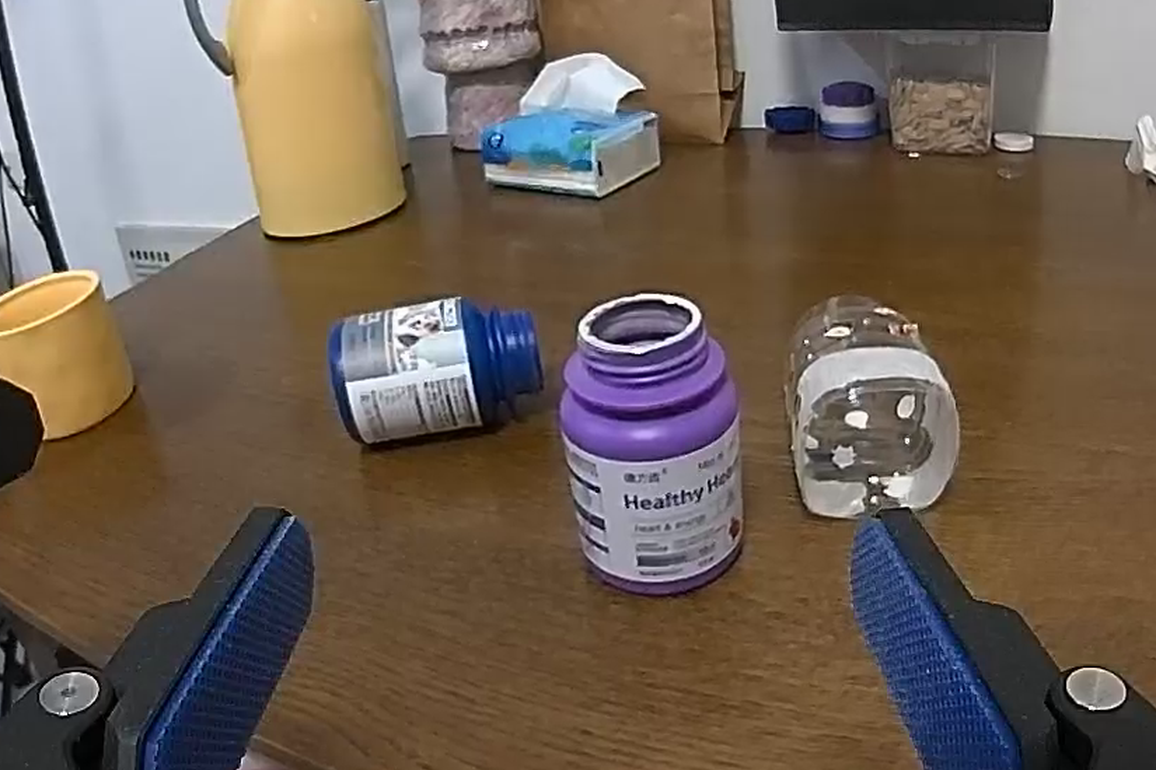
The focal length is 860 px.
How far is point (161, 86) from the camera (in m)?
1.240
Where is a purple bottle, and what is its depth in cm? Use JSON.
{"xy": [653, 448], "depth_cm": 26.4}
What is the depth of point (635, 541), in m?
0.279
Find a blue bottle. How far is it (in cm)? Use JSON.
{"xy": [432, 371], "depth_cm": 37.8}
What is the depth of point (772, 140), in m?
0.819
